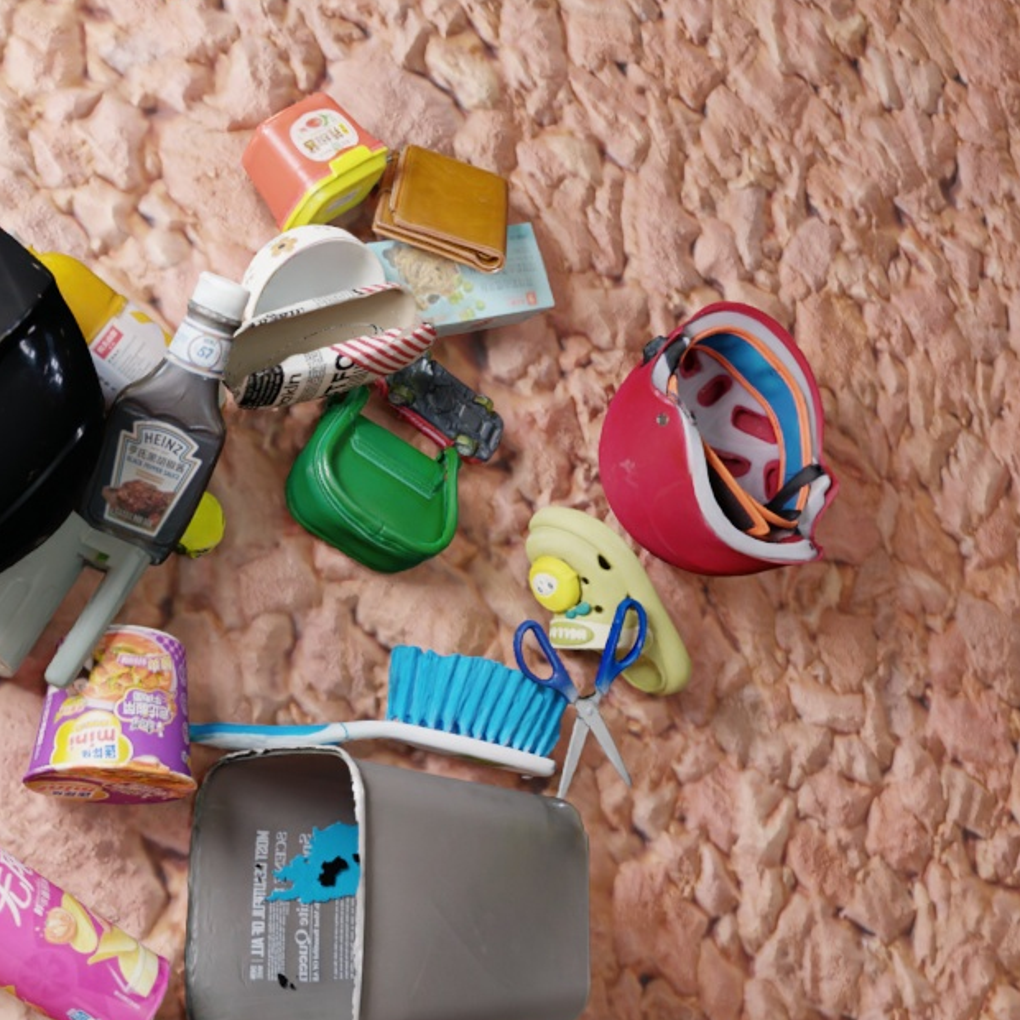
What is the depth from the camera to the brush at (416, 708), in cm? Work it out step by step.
Edge pixels: (189, 726), (555, 760)
Physical size across the line of sight ≈ 27.1 cm
Apparent size = sqrt((555 - 189)^2 + (760 - 726)^2) = 368 px
Focal length ≈ 1510 px
Depth = focal length * physical size / apparent size = 1510 * 27.1 / 368 = 111.2 cm
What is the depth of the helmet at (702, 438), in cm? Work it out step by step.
Edge pixels: (716, 302), (716, 575)
Physical size across the line of sight ≈ 23.0 cm
Apparent size = 575 - 302 = 273 px
Depth = focal length * physical size / apparent size = 1510 * 23.0 / 273 = 127.2 cm
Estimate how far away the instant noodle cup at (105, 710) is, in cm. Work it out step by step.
Edge pixels: (114, 626), (113, 803)
Physical size across the line of sight ≈ 11.5 cm
Apparent size = sqrt((114 - 113)^2 + (803 - 626)^2) = 177 px
Depth = focal length * physical size / apparent size = 1510 * 11.5 / 177 = 98.1 cm
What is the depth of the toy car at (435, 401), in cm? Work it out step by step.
Edge pixels: (387, 377), (494, 456)
Physical size across the line of sight ≈ 10.5 cm
Apparent size = sqrt((494 - 387)^2 + (456 - 377)^2) = 133 px
Depth = focal length * physical size / apparent size = 1510 * 10.5 / 133 = 119.2 cm
